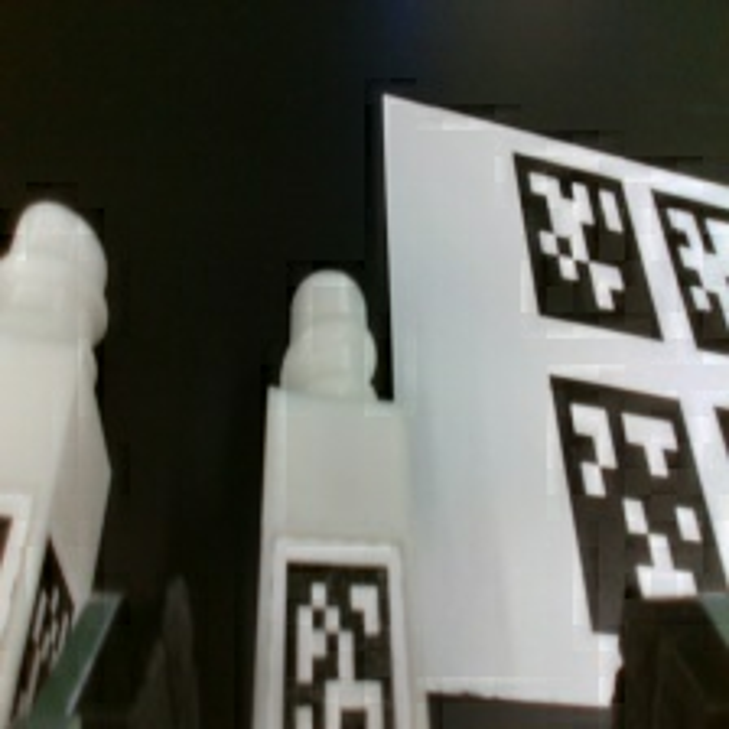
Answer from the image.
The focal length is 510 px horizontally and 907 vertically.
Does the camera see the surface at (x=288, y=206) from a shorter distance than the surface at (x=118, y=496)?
No.
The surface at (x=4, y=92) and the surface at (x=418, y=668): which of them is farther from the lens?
The surface at (x=4, y=92).
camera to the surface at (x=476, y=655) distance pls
Around 12.9 centimetres.
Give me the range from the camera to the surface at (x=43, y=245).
Around 11.5 centimetres.
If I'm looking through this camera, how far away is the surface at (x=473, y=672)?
Around 12.8 centimetres.
